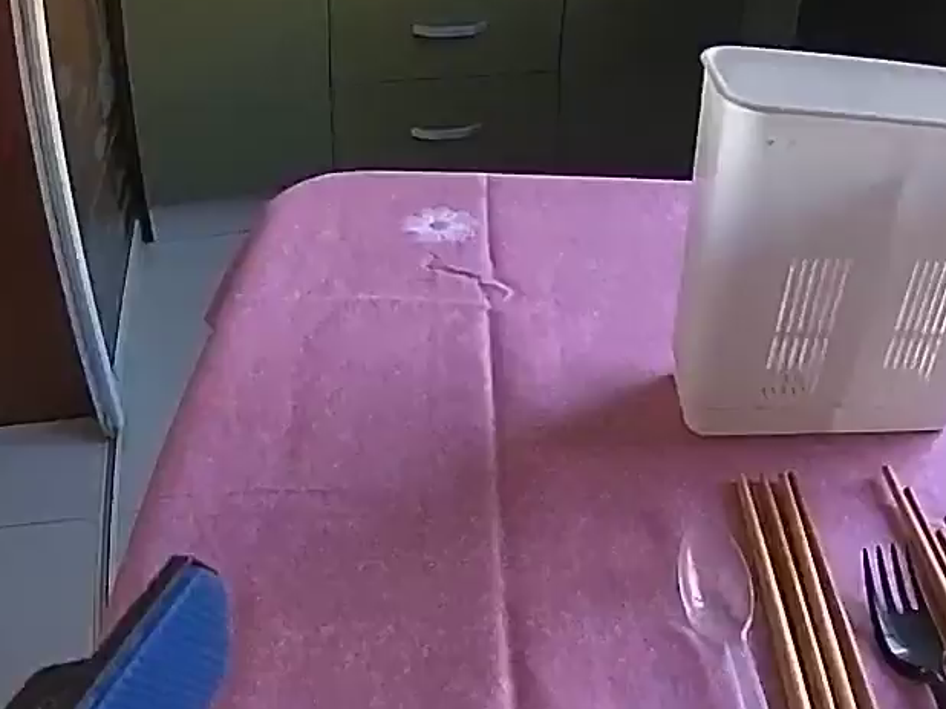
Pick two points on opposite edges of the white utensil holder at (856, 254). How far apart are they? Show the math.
True size ≈ 16.6 cm
Opposite edges: (849, 434), (889, 61)
Size in pixels = √((889 - 849)² + (434 - 61)²) = 375 px
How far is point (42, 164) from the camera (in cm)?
107.1
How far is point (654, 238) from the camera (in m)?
0.557
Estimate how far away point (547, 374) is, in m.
0.441
